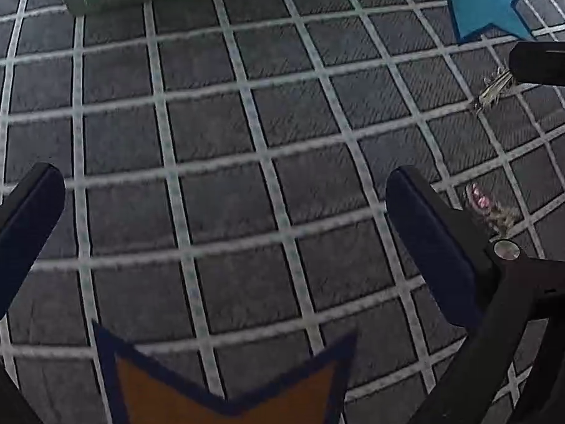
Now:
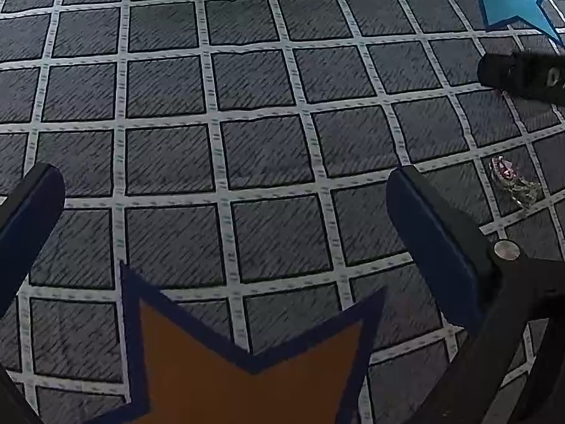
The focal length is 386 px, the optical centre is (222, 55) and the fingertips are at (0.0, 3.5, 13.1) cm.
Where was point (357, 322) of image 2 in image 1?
[330, 364]
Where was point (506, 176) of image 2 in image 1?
[480, 205]
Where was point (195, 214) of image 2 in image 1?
[160, 271]
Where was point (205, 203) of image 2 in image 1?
[169, 260]
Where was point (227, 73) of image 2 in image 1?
[183, 122]
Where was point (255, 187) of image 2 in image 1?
[219, 240]
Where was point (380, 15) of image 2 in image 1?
[343, 41]
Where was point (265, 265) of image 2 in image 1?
[234, 317]
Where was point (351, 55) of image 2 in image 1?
[313, 90]
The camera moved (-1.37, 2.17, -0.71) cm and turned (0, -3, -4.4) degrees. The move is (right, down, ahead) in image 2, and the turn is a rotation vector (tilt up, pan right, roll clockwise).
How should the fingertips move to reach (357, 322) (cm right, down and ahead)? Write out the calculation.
In image 1: (330, 364)
Lens distortion: too large to triangulate
Estimated depth ≈ 11.6 cm
Right of the camera ≈ 5.2 cm
Down from the camera ≈ 10.3 cm
From the fingertips = (right, down, depth) − fingertips = (5.2, 10.3, 11.6) − (0.0, 3.5, 13.1) = (5.2, 6.8, -1.5) cm
Would closing now pinch that exact spot? no
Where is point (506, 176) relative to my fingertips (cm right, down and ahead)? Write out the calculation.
In image 1: (480, 205)
Lens distortion: too large to triangulate
Estimated depth ≈ 14.9 cm
Right of the camera ≈ 14.3 cm
Down from the camera ≈ 6.1 cm
From the fingertips = (right, down, depth) − fingertips = (14.3, 6.1, 14.9) − (0.0, 3.5, 13.1) = (14.3, 2.6, 1.8) cm
Would closing now pinch that exact spot? no
